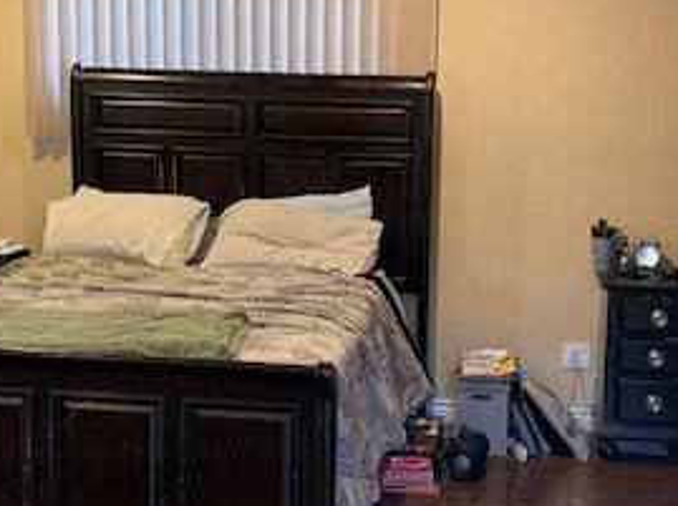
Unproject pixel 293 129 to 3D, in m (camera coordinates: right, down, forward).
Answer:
(-0.19, -0.52, 5.04)

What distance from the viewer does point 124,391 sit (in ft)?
10.5

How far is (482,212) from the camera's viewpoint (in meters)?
5.15

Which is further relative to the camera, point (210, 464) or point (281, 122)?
point (281, 122)

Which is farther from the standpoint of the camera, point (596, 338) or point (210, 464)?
point (596, 338)

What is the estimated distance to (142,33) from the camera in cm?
525

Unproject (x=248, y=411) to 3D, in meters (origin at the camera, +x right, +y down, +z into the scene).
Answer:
(-0.23, 0.42, 3.15)

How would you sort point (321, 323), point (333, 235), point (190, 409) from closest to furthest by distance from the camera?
point (190, 409)
point (321, 323)
point (333, 235)

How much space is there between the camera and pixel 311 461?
314 centimetres

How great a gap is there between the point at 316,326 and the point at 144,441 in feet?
2.36

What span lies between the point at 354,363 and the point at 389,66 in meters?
1.85

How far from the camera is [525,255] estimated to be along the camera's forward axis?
16.9ft

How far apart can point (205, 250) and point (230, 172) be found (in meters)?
0.43

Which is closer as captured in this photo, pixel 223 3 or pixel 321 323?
pixel 321 323

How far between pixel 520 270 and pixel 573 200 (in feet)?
1.24

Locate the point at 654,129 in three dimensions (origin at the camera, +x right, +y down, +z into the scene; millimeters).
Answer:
(1323, -518, 4970)

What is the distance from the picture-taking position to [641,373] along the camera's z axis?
189 inches

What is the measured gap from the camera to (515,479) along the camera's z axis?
15.3 ft

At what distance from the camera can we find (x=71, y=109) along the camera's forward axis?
5.23 meters

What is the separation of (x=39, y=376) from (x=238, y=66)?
2285mm

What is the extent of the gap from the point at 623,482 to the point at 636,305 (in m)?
0.70

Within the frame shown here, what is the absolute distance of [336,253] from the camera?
15.3 ft

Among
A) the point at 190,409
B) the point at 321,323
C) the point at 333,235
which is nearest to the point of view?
the point at 190,409
